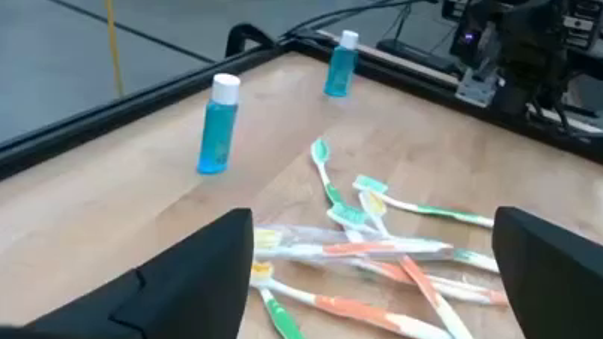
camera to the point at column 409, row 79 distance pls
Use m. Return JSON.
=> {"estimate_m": 0.769}
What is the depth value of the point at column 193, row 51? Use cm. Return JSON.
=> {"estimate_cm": 313.9}
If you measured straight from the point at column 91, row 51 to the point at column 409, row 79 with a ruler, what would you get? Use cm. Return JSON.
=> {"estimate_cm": 248.3}
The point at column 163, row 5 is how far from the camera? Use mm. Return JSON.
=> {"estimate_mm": 3856}
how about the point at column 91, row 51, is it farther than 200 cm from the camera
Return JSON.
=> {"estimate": true}
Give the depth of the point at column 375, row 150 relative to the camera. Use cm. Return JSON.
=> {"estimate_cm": 56.7}
